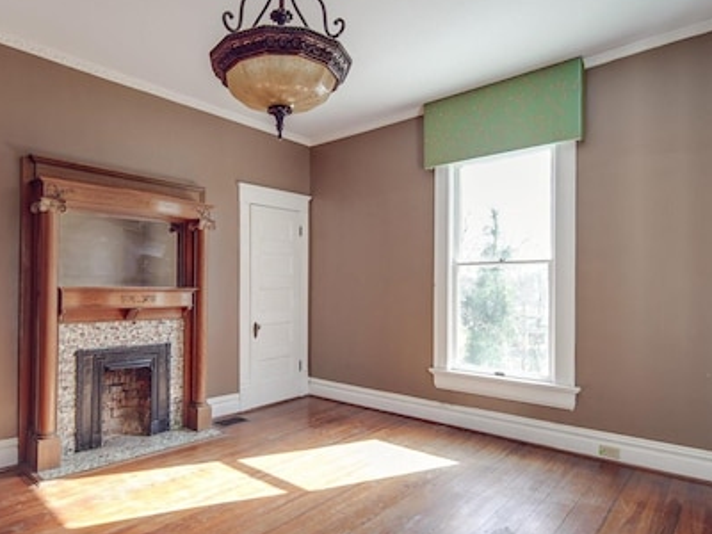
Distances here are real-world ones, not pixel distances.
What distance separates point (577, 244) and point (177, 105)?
11.6 feet

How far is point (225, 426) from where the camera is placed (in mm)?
3971

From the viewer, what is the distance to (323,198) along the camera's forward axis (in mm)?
5291

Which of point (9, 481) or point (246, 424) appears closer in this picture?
point (9, 481)

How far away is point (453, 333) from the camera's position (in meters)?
4.34

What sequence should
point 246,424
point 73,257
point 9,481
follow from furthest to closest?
point 246,424 > point 73,257 > point 9,481

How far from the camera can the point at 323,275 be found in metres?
5.24

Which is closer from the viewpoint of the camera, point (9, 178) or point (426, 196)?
point (9, 178)

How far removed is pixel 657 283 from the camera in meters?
3.47

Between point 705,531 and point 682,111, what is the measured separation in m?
2.57

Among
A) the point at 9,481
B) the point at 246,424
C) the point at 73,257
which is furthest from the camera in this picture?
the point at 246,424

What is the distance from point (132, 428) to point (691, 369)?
4074 mm

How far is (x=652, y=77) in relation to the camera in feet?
11.7

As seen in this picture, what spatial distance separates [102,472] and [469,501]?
2.37 meters

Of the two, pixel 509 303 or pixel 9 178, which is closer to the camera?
pixel 9 178

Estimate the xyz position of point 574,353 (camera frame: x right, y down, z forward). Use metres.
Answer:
(1.60, 0.67, 3.73)

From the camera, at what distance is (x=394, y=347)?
4.68 m

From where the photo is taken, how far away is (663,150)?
3499 mm

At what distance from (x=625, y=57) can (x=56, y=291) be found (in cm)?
434

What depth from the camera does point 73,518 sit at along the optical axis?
7.42ft

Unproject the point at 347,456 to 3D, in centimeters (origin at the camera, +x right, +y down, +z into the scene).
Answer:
(-9, 143, 342)

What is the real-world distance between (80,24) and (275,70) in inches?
81.7

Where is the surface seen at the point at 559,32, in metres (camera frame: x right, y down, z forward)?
(1.32, -1.55, 3.39)
